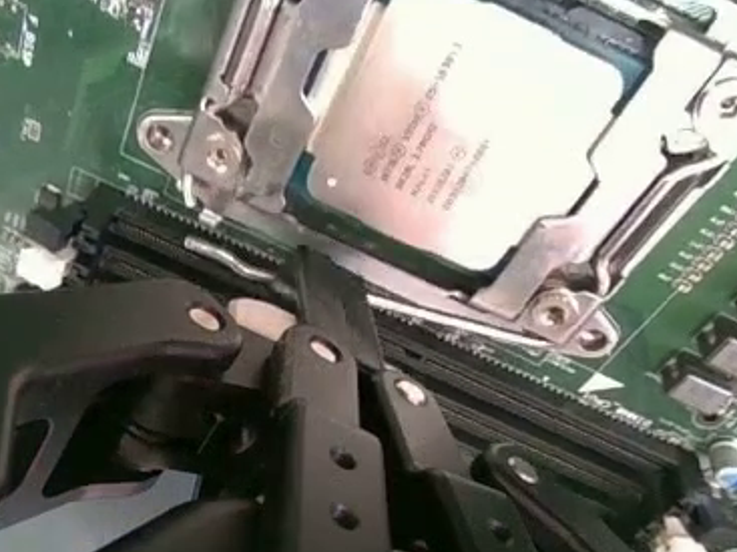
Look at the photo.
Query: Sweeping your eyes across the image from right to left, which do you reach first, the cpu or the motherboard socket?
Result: the cpu
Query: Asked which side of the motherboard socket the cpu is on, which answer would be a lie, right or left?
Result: left
